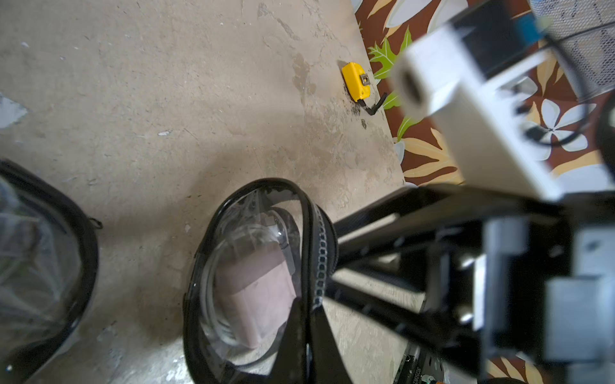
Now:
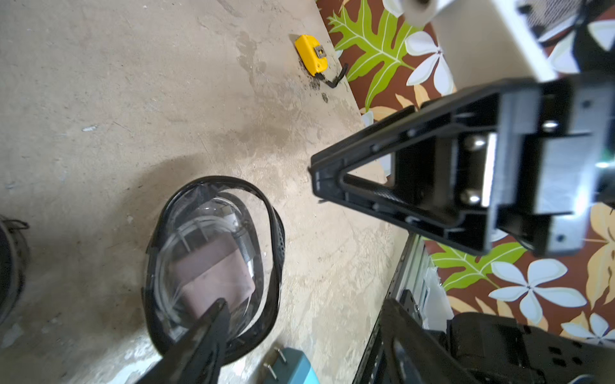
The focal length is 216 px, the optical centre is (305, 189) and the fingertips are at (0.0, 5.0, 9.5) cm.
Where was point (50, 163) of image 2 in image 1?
[127, 163]
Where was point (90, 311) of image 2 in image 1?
[142, 322]
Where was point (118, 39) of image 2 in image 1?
[196, 51]
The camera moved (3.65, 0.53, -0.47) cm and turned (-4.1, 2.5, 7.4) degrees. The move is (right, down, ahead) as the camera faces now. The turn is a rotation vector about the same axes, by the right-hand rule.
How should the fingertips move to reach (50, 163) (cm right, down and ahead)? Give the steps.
Same point in image 1: (127, 163)
Lens distortion: small
Without the rotation = (127, 163) rotated by (4.1, -2.5, -7.4) degrees = (106, 171)
Disparity in x = 106 - 50 = 56 px
Pixels from centre = 106 - 305 = -199 px
Depth = (focal length * move right - pixels from centre * move ahead) / disparity = (216 * 3.65 - (-199) * (-0.47)) / 56 = (788.4 - 93.53) / 56 = 694.87 / 56 = 12.4 cm
Right of the camera = (x - centre x) * depth / focal length = (50 - 305) * 12.4 / 216 = -14.6 cm
Down from the camera = (y - centre y) * depth / focal length = (163 - 189) * 12.4 / 216 = -1.5 cm
From the fingertips = (right, down, depth) - fingertips = (-14.6, -1.5, 12.4) - (0.0, 5.0, 9.5) = (-14.6, -6.5, 2.9) cm
Would the fingertips close on that exact spot? no
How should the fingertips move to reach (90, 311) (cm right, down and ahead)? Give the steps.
Same point in image 1: (142, 322)
Lens distortion: small
Without the rotation = (142, 322) rotated by (4.1, -2.5, -7.4) degrees = (152, 325)
Disparity in x = 152 - 90 = 62 px
Pixels from centre = 152 - 305 = -153 px
Depth = (focal length * move right - pixels from centre * move ahead) / disparity = (216 * 3.65 - (-153) * (-0.47)) / 62 = (788.4 - 71.91) / 62 = 716.49 / 62 = 11.6 cm
Right of the camera ≈ -11.6 cm
Down from the camera ≈ 6.2 cm
From the fingertips = (right, down, depth) - fingertips = (-11.6, 6.2, 11.6) - (0.0, 5.0, 9.5) = (-11.6, 1.2, 2.1) cm
Would the fingertips close on that exact spot? no
